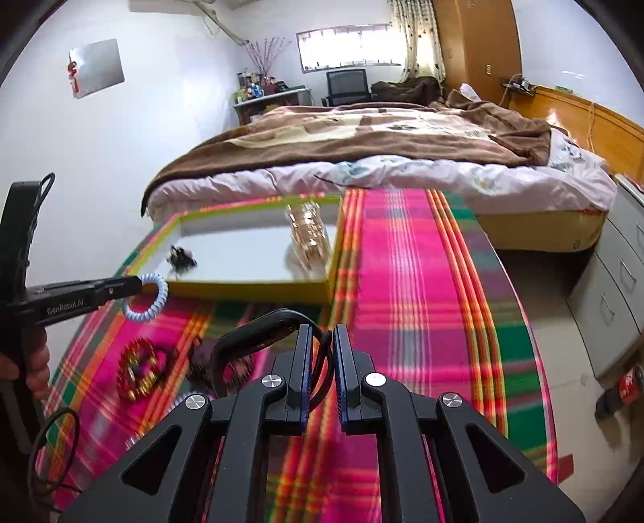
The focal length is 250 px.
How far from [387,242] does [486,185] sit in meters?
0.48

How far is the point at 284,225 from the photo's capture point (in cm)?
33.9

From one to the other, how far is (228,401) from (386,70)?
2.97 m

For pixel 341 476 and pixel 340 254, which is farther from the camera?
pixel 340 254

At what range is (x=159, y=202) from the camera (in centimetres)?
74.1

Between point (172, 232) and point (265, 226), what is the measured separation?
0.17m

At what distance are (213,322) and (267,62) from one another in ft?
10.02

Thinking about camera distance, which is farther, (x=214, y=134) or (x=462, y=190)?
(x=214, y=134)

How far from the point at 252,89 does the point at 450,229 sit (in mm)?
2769

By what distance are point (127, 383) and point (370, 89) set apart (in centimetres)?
288.3

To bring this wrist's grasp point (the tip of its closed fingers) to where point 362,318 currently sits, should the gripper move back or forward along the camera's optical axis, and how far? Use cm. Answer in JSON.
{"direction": "forward", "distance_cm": 8.0}

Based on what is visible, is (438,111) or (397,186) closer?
(397,186)

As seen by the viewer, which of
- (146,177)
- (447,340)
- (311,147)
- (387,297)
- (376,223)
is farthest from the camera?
(146,177)

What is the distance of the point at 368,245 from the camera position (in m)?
0.28

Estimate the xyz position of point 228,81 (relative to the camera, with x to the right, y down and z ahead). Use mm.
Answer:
(-965, -1981, 1916)

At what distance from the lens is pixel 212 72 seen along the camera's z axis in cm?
165.1

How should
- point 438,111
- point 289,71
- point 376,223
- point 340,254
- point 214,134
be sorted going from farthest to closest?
point 289,71 > point 214,134 > point 438,111 > point 376,223 > point 340,254

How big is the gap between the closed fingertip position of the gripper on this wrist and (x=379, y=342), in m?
0.08

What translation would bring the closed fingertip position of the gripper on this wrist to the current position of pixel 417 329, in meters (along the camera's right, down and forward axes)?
(0.080, 0.013, 0.062)

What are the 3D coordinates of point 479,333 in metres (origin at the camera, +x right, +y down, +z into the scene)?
(0.135, 0.054, 0.174)

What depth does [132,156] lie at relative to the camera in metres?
1.13

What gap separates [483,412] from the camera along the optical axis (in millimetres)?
127

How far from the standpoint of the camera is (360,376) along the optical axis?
0.08 metres

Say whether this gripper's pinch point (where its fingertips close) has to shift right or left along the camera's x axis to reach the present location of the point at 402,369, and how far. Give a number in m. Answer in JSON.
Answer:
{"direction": "right", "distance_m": 0.061}

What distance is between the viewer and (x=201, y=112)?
167.3 centimetres

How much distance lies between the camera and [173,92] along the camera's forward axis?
1.30m

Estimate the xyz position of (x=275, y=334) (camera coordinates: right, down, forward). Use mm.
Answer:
(-22, 32, 120)
